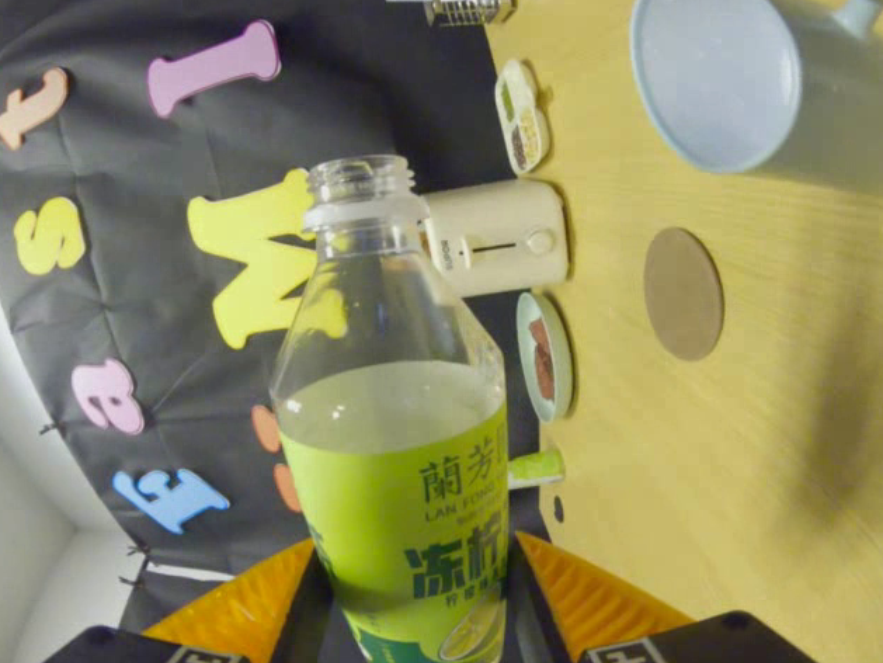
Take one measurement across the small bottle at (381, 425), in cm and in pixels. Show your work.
Real size ≈ 5.2 cm
Edges: (281, 429), (504, 421)
Size in pixels = √((504 - 281)² + (429 - 421)²) = 223 px
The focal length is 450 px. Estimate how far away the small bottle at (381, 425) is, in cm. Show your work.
Depth = focal length × real size / size in pixels = 450 × 5.2 / 223 = 10.5 cm
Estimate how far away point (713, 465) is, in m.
0.283
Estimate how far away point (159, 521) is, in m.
1.120
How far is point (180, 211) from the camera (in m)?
0.750
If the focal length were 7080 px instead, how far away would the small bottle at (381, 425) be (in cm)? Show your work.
Depth = focal length × real size / size in pixels = 7080 × 5.2 / 223 = 165.1 cm
